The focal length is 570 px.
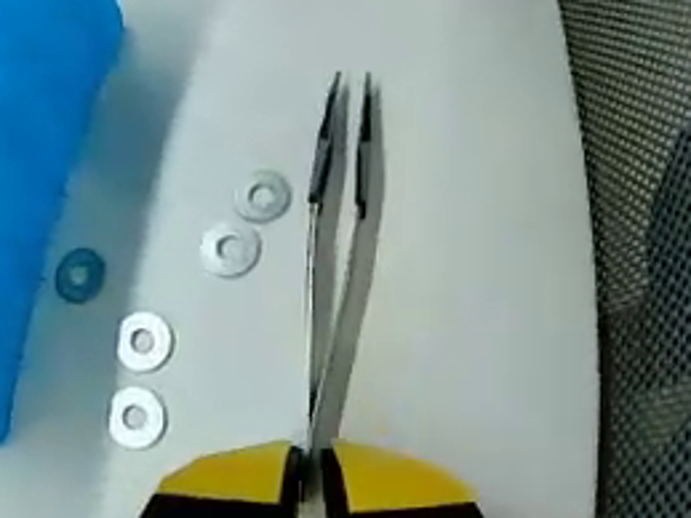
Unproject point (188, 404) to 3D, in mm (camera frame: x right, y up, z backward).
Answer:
(-38, -37, -134)

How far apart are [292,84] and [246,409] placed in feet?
0.32

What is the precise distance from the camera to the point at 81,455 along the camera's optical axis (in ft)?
0.42

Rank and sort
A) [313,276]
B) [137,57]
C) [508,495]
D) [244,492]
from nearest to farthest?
[244,492] → [508,495] → [313,276] → [137,57]

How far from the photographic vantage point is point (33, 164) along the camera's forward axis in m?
0.13

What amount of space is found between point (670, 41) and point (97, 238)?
197 mm

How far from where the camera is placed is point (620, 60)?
0.18 m

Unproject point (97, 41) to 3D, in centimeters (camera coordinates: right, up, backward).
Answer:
(-8.0, 6.8, -15.8)

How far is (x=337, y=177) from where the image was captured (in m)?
0.16

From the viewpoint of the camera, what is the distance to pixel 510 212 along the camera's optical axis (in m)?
0.15

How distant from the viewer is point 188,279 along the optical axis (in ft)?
0.48

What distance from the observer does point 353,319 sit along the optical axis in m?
0.14

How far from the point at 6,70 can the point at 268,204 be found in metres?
0.08

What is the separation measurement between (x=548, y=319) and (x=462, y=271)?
2.6cm

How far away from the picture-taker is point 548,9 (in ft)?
0.59

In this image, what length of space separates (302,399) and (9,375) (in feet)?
0.25

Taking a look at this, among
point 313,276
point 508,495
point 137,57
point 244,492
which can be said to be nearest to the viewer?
point 244,492

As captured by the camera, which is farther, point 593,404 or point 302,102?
point 302,102

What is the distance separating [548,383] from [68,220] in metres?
0.14

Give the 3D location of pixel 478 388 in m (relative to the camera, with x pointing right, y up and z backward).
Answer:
(0.033, -0.032, -0.134)

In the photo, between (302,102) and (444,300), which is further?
(302,102)

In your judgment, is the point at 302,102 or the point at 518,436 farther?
the point at 302,102

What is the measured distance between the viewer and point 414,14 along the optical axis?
178 millimetres
